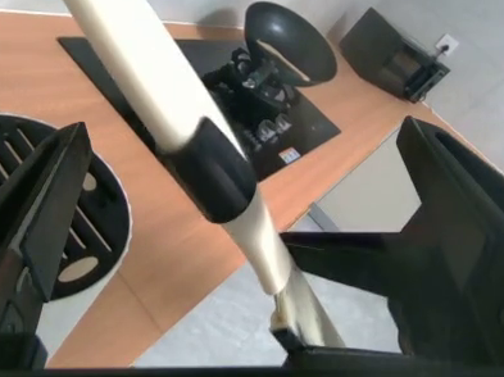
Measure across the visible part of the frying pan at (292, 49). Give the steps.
True size ≈ 24.6 cm
Opposite edges: (246, 14), (329, 78)
Apparent size = √((329 - 246)² + (78 - 14)²) = 105 px
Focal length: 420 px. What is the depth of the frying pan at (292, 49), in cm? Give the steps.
Distance from the camera = focal length · true size / apparent size = 420 · 24.6 / 105 = 98.4 cm
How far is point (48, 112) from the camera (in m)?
0.568
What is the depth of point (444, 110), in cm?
173.7
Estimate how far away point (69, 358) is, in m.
0.393
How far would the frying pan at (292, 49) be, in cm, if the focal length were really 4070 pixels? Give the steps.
Distance from the camera = focal length · true size / apparent size = 4070 · 24.6 / 105 = 953.5 cm
